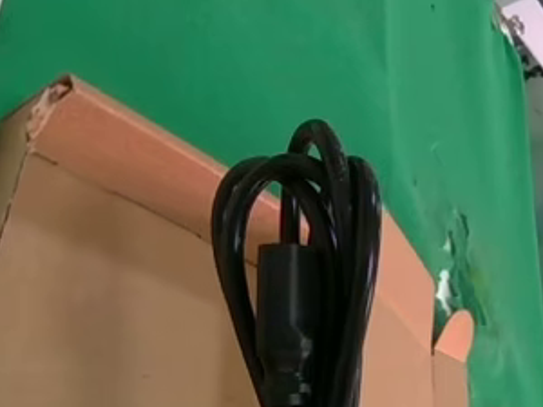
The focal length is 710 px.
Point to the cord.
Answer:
(299,284)

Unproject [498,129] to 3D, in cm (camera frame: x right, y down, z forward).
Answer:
(23.4, -7.6, 72.9)

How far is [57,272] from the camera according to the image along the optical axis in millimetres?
292

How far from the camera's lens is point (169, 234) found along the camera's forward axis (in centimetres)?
34.5

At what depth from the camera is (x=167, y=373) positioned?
1.056ft

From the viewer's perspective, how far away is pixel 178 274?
343 millimetres

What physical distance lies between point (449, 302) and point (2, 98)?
0.373 m

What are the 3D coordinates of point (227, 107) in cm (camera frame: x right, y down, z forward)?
(-2.5, -5.5, 40.8)

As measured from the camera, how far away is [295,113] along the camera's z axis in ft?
1.505

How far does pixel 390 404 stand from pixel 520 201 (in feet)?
1.232

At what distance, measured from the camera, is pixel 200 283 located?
353mm

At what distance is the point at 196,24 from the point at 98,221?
148 millimetres

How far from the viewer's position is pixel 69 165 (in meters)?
0.304

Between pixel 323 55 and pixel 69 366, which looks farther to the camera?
pixel 323 55

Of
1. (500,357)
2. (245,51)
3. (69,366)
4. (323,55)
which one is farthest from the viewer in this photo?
(500,357)

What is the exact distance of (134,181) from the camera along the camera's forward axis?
0.317m

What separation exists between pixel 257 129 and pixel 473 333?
26.3 cm

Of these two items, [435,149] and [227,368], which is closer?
[227,368]
